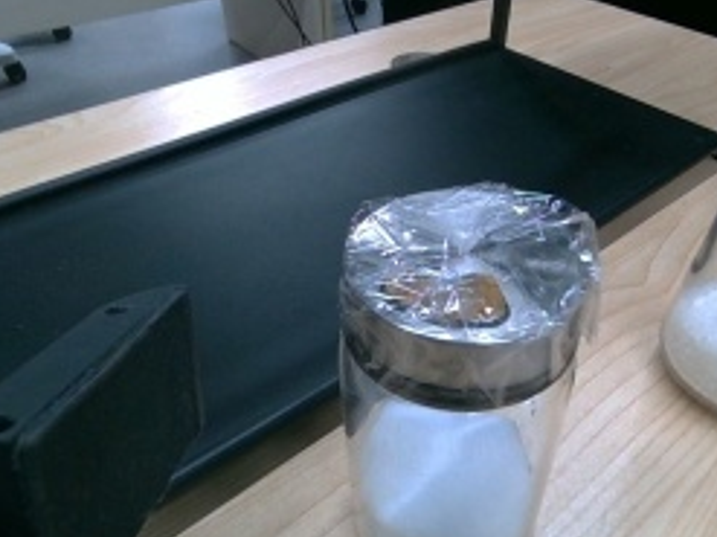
- Which has more distance from the camera: the plastic-wrapped metal cap at column 463, row 402 or the point at column 44, row 27?
= point at column 44, row 27
- Along the viewing direction, how far away is the point at column 82, row 166? Use mm.
= 392
- Which of these is closer to the viewer: the point at column 329, row 288 or the point at column 367, row 358?
= point at column 367, row 358
